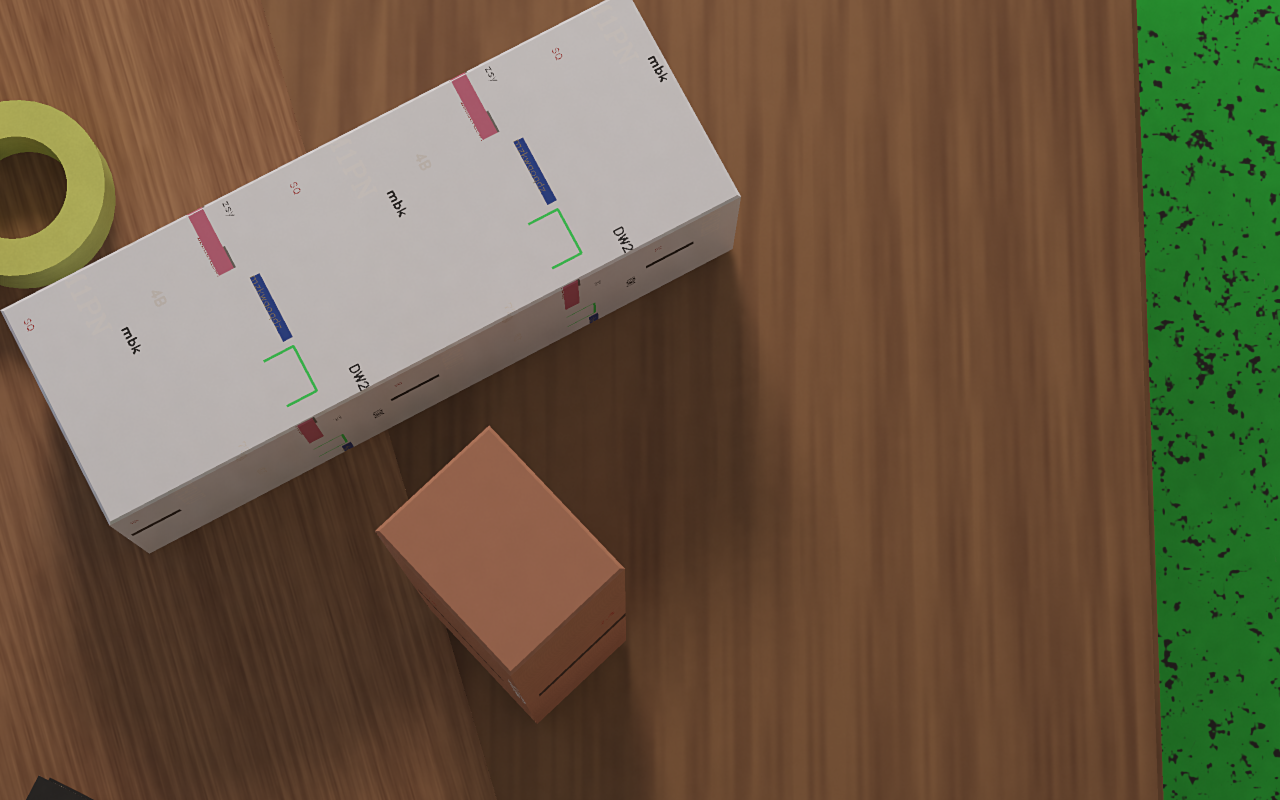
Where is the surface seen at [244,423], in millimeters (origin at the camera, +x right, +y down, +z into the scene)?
(-111, 7, 824)

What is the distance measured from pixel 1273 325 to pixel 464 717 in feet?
2.97

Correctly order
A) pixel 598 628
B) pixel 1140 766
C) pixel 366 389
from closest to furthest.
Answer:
pixel 598 628, pixel 366 389, pixel 1140 766

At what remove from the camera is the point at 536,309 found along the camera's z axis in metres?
0.84

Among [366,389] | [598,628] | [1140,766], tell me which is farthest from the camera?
[1140,766]

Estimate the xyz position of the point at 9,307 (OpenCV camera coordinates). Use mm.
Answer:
(-179, -26, 829)

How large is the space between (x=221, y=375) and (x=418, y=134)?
0.292 ft

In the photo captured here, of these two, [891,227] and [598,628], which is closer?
[598,628]

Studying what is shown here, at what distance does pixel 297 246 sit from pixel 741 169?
15.3 cm

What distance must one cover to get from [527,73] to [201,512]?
0.16m

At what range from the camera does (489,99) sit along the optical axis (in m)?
0.84

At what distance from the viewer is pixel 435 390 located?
2.871ft

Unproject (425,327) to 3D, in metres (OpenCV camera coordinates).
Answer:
(-0.061, -0.021, 0.828)

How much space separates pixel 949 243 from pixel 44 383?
279 millimetres

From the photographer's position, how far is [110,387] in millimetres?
825

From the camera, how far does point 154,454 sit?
2.697 feet

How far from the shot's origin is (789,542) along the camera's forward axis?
0.89 m

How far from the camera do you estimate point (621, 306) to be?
0.90 metres

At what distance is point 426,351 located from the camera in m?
0.83

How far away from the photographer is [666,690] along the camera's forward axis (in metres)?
0.88

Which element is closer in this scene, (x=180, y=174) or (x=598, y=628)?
(x=598, y=628)

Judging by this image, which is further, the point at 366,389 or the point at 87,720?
the point at 87,720

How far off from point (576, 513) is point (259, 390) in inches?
4.57
